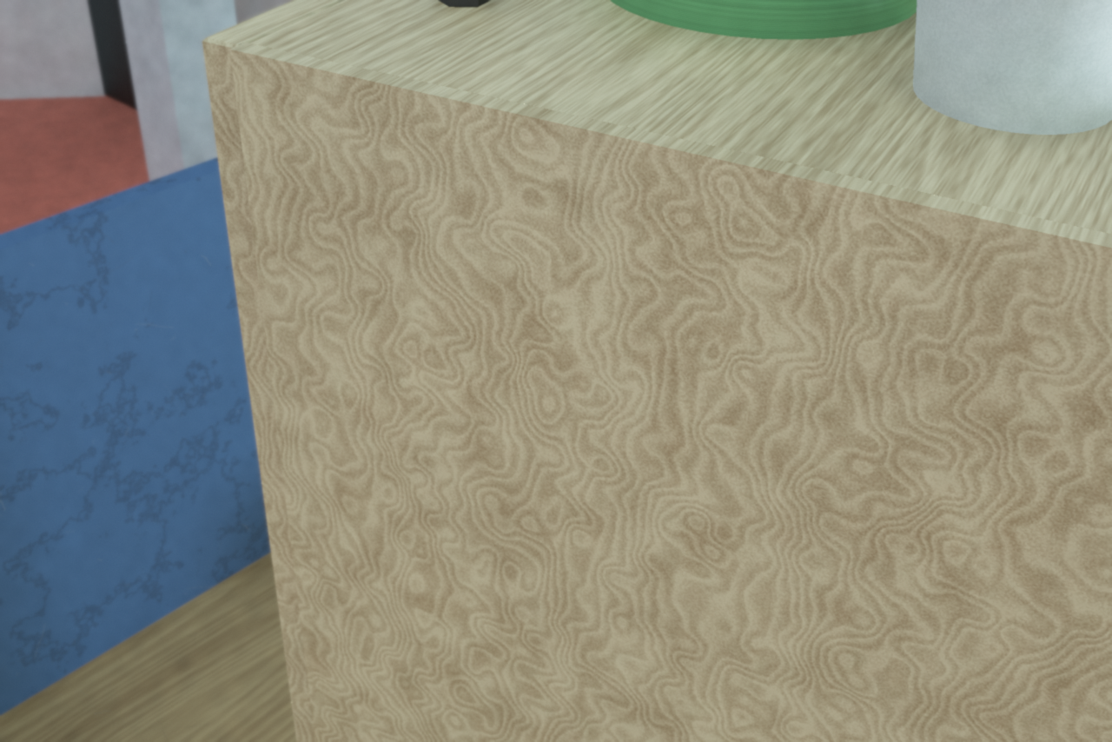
viewer distance to the spot at <847, 256> (mm): 311
the spot at <853, 594> depth estimate (mm): 360
the spot at <1088, 663> depth (from camera) (mm): 334
the spot at <261, 530> z-depth (mm): 1132
camera depth of the spot at <832, 534> (mm): 354
